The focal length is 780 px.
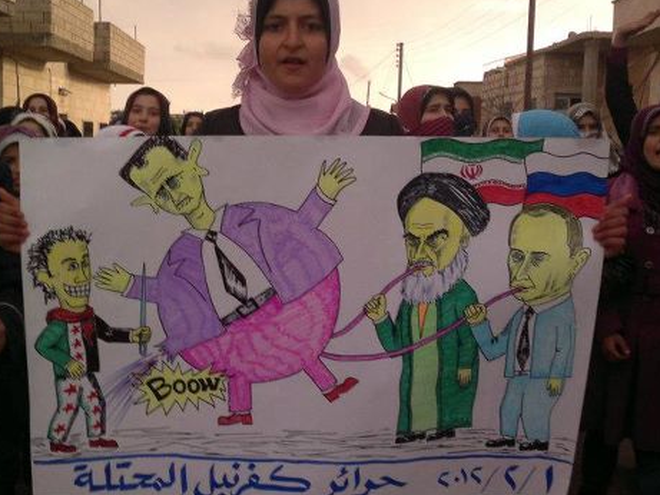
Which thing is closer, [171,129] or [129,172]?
[129,172]

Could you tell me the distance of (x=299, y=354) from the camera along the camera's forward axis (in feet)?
6.15

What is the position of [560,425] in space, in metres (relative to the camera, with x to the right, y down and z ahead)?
(0.57, 0.44, 1.96)

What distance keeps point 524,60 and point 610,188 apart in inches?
1085

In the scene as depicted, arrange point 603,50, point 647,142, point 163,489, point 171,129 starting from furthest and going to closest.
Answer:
point 603,50, point 171,129, point 647,142, point 163,489

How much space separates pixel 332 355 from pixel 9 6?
14.1 m

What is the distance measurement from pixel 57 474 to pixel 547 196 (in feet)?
4.51

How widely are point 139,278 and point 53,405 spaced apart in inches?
14.6

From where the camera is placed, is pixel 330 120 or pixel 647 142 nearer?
pixel 330 120

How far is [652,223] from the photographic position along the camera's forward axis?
302 cm

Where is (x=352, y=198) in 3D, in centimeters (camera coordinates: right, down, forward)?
(5, -12, 189)

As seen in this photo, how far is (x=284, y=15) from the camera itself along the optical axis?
1.87m

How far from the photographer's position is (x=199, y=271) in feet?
6.14

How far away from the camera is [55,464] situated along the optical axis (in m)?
1.88

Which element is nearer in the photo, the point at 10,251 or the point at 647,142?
the point at 10,251

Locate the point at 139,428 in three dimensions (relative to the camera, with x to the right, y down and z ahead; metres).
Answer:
(-0.46, 0.43, 1.87)

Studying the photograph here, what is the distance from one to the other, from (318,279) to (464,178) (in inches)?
17.3

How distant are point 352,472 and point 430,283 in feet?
1.60

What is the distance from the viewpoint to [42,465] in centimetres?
188

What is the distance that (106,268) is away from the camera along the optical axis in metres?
1.87

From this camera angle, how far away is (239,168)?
6.11ft

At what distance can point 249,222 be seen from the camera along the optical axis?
6.12ft

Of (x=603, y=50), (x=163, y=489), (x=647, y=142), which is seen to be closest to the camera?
(x=163, y=489)
